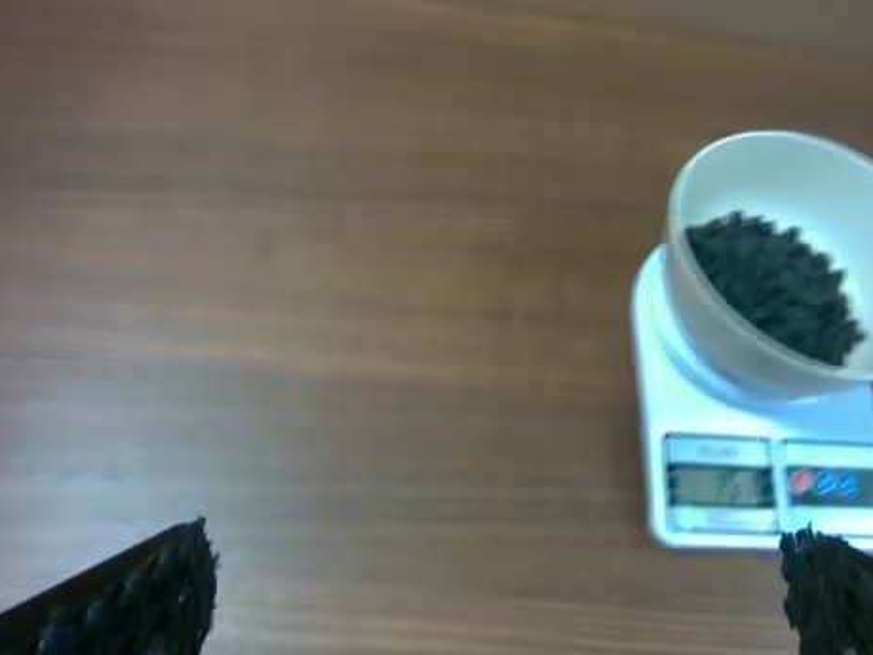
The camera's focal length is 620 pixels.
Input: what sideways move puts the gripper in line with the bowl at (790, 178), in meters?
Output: 0.175 m right
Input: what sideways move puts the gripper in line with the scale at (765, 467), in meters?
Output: 0.145 m right
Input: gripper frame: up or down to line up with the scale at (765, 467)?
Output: down
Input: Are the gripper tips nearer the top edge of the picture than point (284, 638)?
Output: yes
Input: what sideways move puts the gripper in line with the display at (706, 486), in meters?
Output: 0.108 m right
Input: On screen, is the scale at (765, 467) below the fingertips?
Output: no
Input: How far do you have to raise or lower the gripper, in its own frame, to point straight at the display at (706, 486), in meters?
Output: 0.153 m down
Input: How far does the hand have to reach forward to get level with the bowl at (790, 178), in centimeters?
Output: 33.0 cm
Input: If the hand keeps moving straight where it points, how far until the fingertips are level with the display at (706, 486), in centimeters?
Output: 20.7 cm
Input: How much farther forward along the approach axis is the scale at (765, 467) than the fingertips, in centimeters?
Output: 21.9 cm
